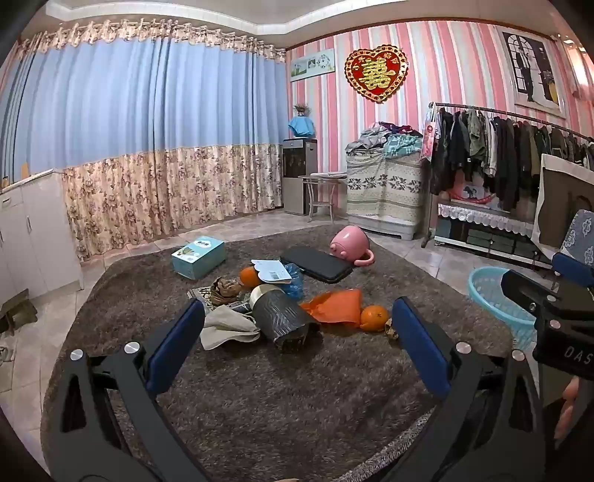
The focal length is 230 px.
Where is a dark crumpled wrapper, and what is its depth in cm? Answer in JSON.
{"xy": [284, 315], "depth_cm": 26.6}
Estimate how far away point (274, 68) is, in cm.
273.2
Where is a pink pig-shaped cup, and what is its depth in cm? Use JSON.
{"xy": [351, 244], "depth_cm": 49.3}
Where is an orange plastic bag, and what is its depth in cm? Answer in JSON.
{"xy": [336, 306], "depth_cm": 33.3}
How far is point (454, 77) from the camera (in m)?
1.559
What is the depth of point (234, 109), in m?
2.491
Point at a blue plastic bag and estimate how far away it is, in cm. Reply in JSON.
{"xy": [295, 280], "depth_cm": 39.1}
